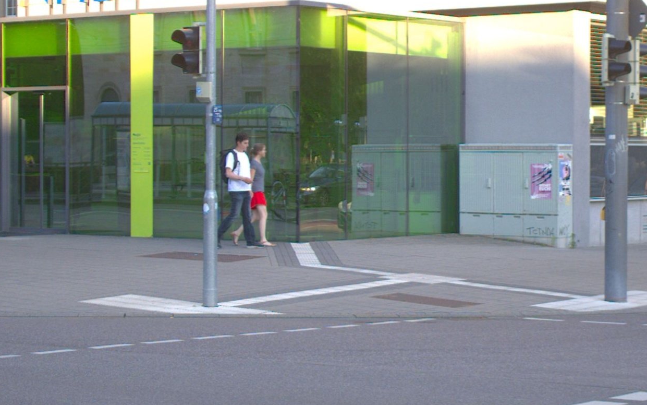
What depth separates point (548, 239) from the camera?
3061 centimetres

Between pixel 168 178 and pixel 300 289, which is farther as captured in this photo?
pixel 168 178

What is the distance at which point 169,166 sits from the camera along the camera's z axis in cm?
3010

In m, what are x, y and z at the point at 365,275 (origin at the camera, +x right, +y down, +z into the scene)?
(0.55, 0.96, 23.43)

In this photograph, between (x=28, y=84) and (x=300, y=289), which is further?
(x=28, y=84)

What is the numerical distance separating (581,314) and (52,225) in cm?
1414

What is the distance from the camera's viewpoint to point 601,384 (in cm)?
1265

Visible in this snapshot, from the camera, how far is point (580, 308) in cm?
2092

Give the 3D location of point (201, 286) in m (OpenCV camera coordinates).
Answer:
(-1.49, 1.01, 21.86)

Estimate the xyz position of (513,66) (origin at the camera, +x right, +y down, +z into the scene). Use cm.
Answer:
(337, -239, 3162)

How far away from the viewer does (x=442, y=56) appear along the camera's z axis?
32548 millimetres

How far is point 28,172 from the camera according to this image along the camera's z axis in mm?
32398

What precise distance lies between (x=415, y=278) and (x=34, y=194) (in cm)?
1155

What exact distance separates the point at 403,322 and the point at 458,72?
45.6 ft

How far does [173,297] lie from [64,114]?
11881 millimetres

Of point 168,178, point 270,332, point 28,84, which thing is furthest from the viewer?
point 28,84

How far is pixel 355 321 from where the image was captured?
62.4 feet

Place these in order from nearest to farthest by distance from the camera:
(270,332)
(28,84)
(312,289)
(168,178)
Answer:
(270,332), (312,289), (168,178), (28,84)

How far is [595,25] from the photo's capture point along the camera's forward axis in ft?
101

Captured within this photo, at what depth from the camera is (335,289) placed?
21780 mm

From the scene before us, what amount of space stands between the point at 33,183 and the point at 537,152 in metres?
9.13

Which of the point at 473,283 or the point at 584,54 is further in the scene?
the point at 584,54

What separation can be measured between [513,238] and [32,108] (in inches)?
356
